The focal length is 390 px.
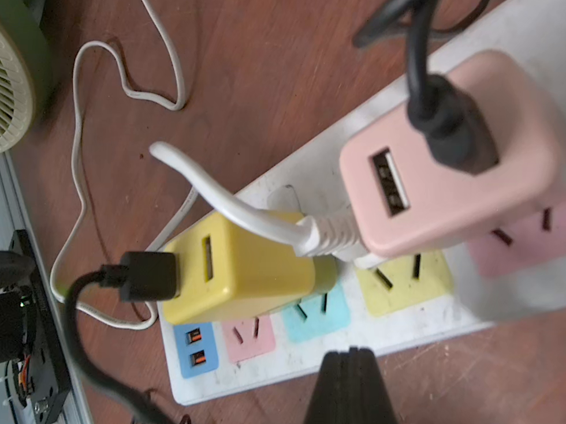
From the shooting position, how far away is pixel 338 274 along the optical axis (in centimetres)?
14.9

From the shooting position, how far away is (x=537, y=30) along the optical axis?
9.0cm

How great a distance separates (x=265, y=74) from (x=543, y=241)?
162 mm

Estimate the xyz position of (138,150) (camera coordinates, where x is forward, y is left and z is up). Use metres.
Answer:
(0.323, 0.108, 0.046)

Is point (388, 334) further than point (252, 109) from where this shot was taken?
No

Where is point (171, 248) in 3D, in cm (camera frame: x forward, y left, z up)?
(13.9, 3.5, -1.0)

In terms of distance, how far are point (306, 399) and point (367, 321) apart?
0.083m

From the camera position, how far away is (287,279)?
0.127m

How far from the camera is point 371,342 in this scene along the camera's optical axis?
0.140 metres

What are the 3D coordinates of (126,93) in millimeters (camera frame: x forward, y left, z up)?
(327, 121, 89)

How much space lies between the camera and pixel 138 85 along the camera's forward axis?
0.320 metres

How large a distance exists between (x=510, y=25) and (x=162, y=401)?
0.307 meters

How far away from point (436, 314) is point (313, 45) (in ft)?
0.423

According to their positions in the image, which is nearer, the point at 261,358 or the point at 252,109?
the point at 261,358

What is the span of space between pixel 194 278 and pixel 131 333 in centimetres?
23.6

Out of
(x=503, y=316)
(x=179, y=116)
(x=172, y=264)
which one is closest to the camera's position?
(x=503, y=316)

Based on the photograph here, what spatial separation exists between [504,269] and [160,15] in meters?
0.285

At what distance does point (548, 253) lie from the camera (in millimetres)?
96

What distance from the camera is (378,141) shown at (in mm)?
76

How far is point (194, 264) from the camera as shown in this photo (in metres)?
0.129

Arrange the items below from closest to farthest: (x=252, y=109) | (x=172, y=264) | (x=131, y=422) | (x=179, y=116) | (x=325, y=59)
(x=172, y=264)
(x=325, y=59)
(x=252, y=109)
(x=179, y=116)
(x=131, y=422)

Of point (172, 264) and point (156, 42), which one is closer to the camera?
point (172, 264)

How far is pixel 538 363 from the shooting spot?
12.4 centimetres
